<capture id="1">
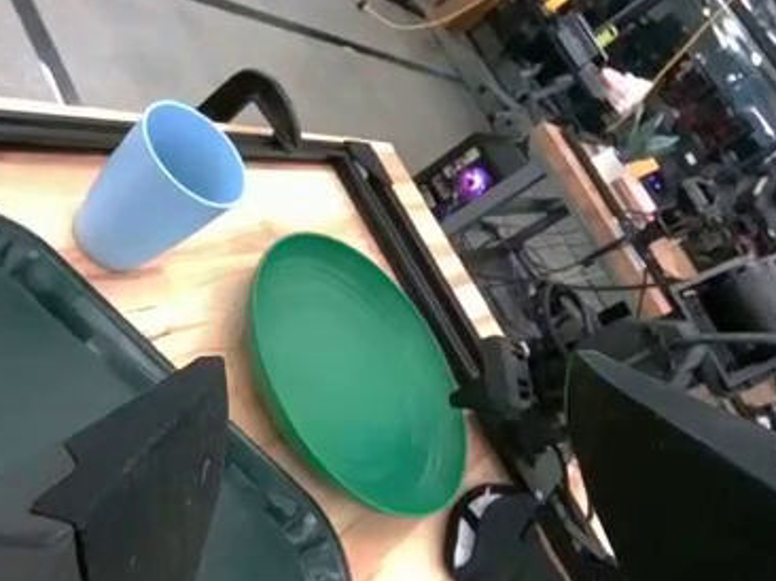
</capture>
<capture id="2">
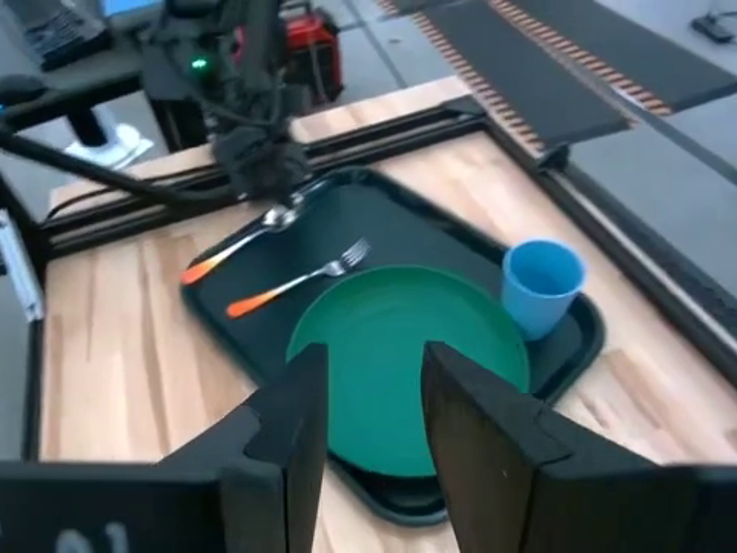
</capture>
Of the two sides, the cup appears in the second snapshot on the right.
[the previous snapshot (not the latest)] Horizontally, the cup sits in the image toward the left.
